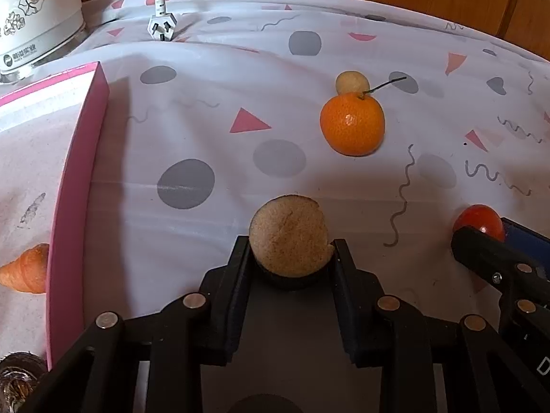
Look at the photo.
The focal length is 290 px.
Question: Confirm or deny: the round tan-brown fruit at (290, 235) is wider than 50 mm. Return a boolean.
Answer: False

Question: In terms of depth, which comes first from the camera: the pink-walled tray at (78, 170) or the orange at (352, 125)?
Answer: The pink-walled tray.

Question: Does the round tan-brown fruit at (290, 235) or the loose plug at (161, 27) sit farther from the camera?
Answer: The loose plug.

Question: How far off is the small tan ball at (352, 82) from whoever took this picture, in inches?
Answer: 8.2 in.

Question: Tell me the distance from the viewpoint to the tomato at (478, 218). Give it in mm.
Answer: 124 mm.

